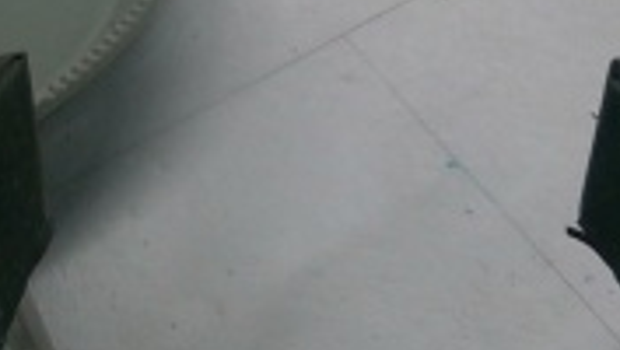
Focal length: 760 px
Operator: What is the depth value of the spot at (387, 145)? Round it.
Robot: 7 inches
Operator: What is the depth value of the spot at (359, 61)? Round it.
Robot: 7 inches
Operator: What is the depth value of the spot at (257, 33)? Round it.
Robot: 7 inches
Operator: What is the depth value of the spot at (569, 173)? Round it.
Robot: 7 inches
Operator: What is the depth value of the spot at (324, 348)? Round it.
Robot: 6 inches
Operator: What is the depth value of the spot at (138, 145)? Round it.
Robot: 6 inches
